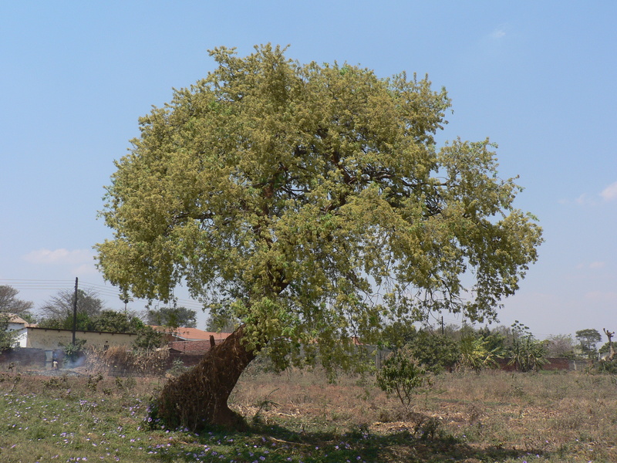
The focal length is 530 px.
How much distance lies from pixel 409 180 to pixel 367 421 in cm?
805

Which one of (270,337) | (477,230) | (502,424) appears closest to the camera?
(270,337)

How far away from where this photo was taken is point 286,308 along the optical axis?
11500 millimetres

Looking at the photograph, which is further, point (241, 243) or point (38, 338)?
point (38, 338)

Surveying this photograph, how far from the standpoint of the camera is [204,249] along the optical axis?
40.9 feet

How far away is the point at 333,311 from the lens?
11172 mm

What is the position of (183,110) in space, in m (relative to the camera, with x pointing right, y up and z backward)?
(-3.88, 3.76, -16.62)

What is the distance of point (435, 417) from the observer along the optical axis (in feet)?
54.7

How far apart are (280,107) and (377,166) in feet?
9.71

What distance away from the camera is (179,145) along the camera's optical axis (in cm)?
1502

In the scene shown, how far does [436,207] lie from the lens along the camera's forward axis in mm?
14703

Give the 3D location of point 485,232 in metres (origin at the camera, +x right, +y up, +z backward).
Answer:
(4.54, -0.03, -13.68)

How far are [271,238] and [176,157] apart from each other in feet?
11.5

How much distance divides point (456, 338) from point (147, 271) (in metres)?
42.9

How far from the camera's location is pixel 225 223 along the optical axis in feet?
44.2

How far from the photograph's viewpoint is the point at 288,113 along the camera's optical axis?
13.6 metres

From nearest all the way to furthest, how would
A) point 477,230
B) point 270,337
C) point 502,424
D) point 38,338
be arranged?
point 270,337
point 477,230
point 502,424
point 38,338

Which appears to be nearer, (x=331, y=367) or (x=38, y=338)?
(x=331, y=367)

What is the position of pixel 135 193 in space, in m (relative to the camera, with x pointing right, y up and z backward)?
(-4.74, 1.05, -14.62)

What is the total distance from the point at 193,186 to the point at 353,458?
748 cm

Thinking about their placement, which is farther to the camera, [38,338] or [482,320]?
[38,338]

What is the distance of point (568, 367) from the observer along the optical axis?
46500 mm

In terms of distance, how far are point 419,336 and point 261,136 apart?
6.37m
